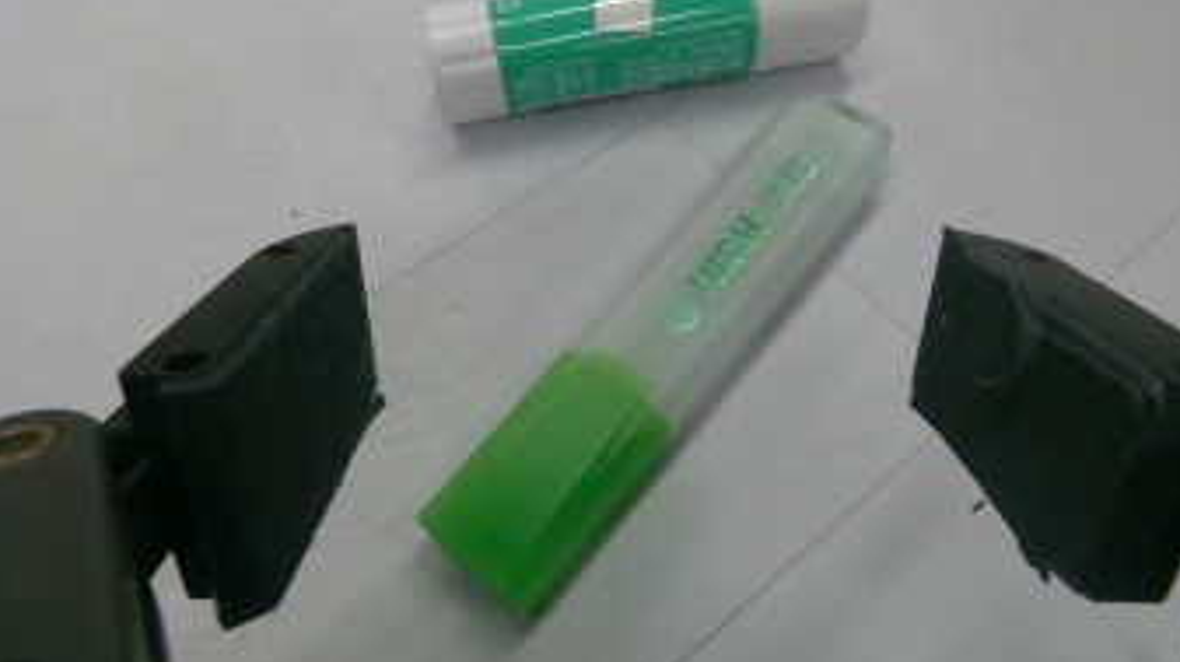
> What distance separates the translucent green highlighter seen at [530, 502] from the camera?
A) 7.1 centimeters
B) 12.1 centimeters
B) 12.1 centimeters
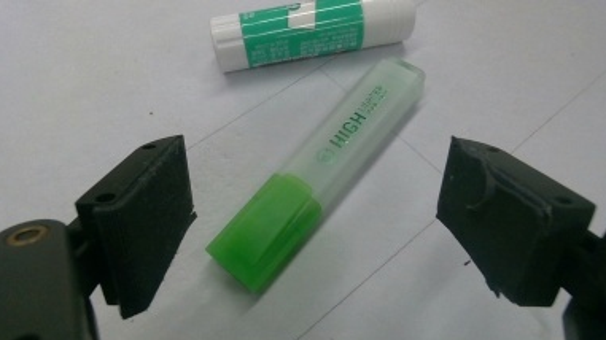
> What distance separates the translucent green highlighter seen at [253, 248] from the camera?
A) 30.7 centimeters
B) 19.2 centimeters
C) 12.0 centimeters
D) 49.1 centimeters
C) 12.0 centimeters
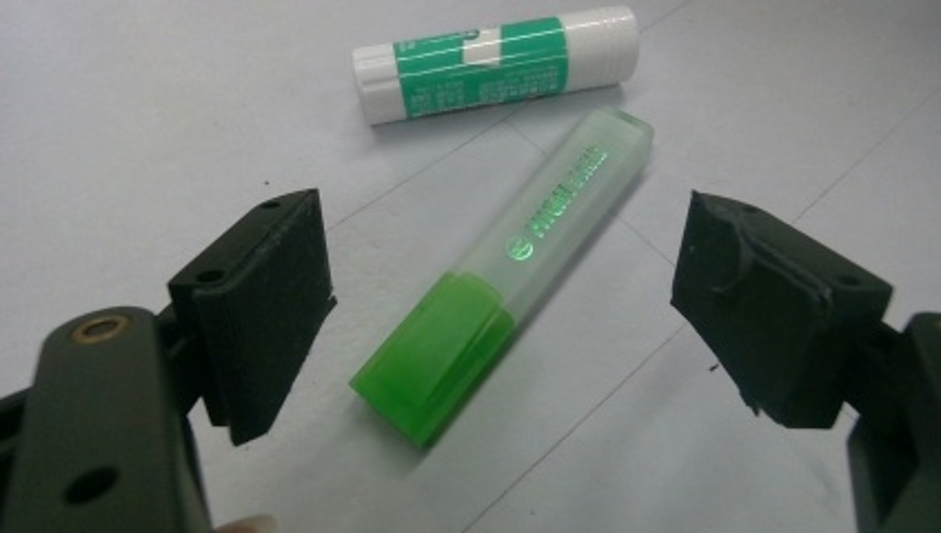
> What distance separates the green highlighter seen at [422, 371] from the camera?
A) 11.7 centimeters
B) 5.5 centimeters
A) 11.7 centimeters
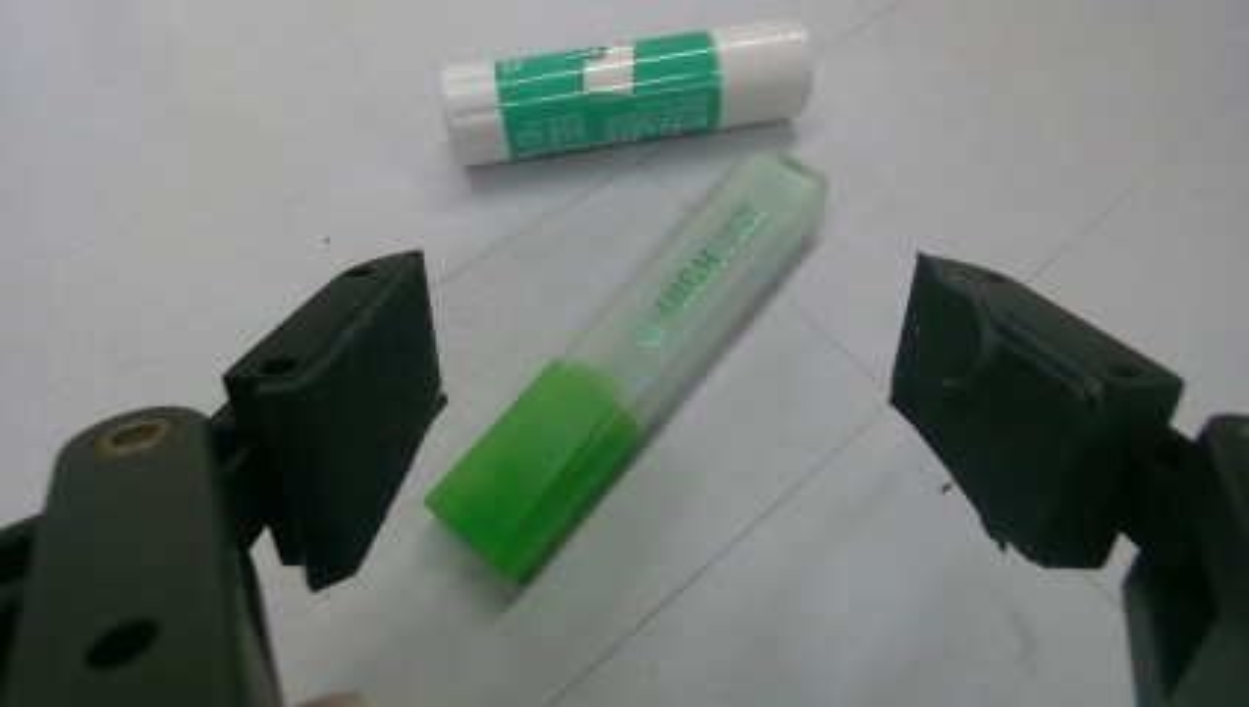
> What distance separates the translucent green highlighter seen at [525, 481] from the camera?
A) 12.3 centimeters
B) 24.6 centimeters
A) 12.3 centimeters
